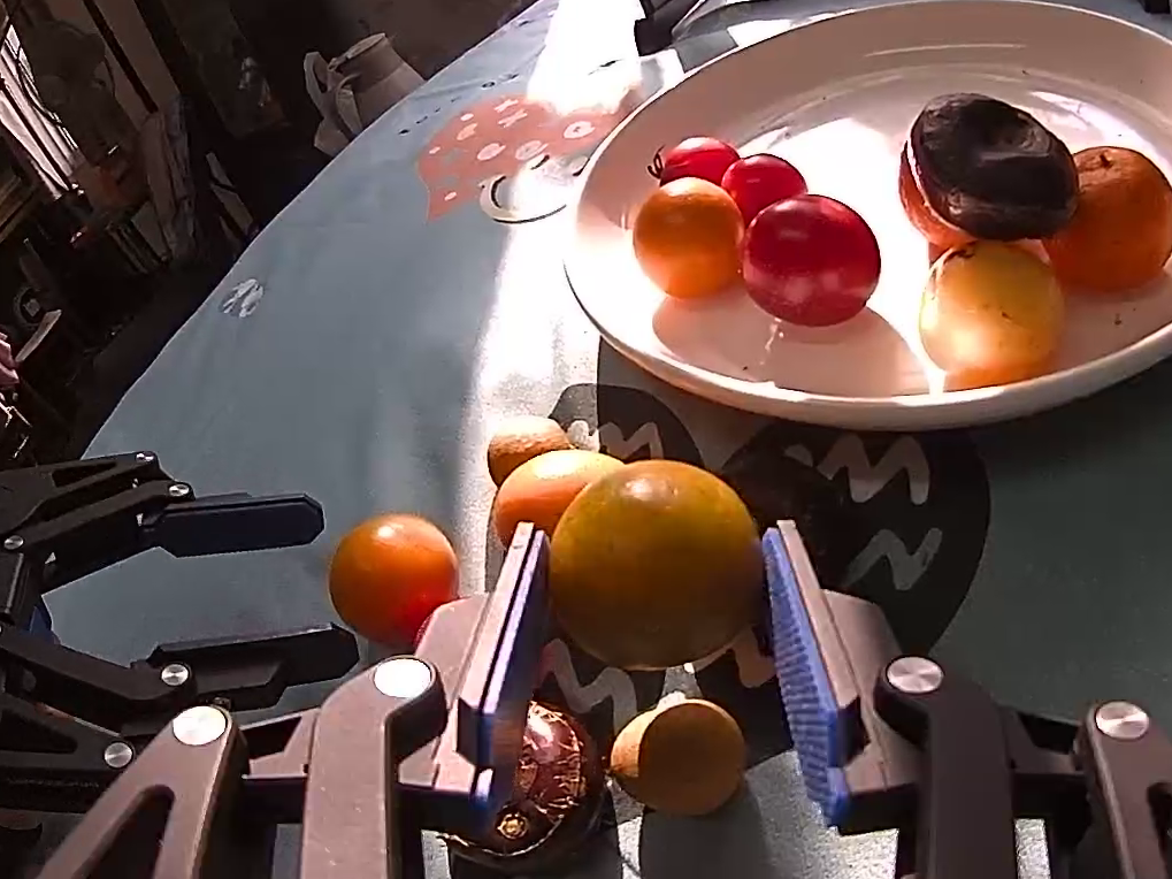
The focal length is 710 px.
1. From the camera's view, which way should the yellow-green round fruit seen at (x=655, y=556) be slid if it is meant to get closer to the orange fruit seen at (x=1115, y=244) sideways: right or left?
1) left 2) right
2) right
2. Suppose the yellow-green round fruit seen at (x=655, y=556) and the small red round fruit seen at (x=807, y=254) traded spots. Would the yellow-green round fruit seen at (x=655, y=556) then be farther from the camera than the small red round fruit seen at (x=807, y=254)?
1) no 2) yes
2) yes
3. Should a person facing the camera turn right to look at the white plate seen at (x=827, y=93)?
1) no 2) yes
1) no
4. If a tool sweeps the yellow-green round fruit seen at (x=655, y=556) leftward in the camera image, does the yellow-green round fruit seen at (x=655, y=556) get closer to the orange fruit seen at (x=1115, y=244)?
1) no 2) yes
1) no
